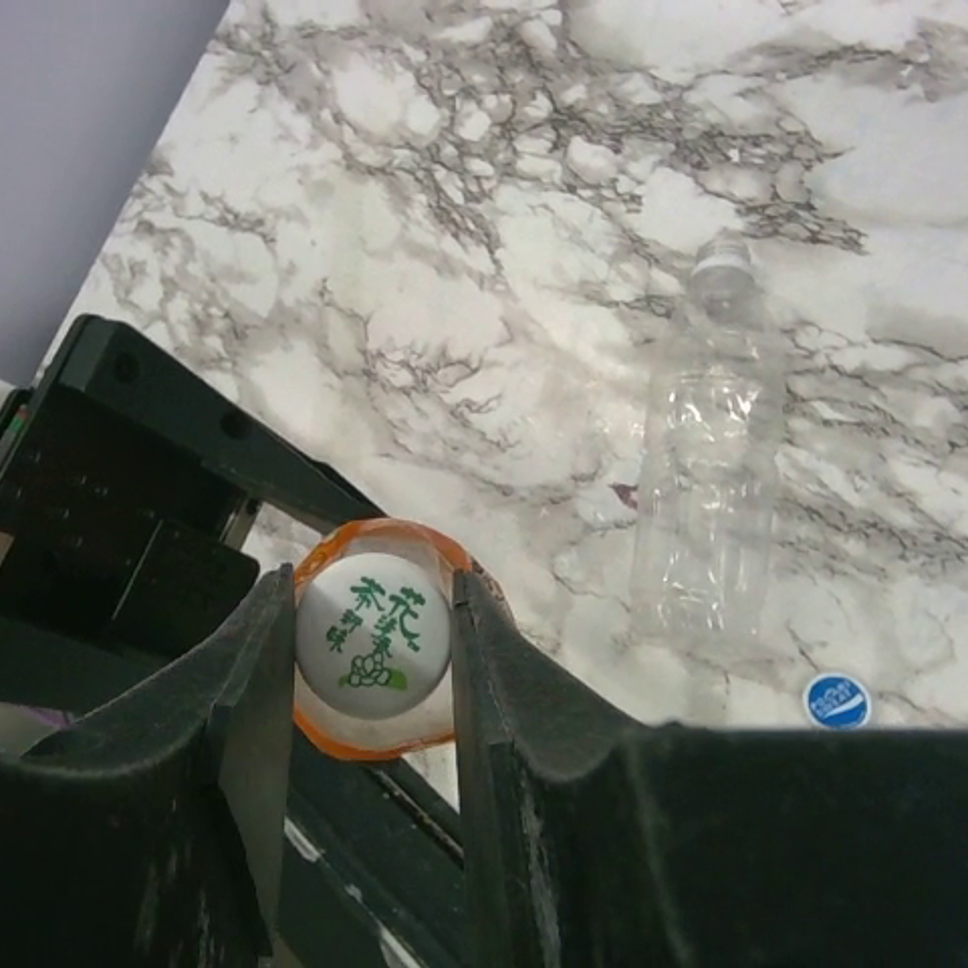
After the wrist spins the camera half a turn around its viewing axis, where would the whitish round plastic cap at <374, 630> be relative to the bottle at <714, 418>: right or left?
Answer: right
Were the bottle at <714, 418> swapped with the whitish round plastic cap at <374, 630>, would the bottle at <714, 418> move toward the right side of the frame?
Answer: no
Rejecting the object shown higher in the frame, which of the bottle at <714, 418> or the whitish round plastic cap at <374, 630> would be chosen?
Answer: the whitish round plastic cap
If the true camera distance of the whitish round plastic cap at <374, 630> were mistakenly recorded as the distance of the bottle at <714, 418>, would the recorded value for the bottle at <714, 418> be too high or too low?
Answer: too low
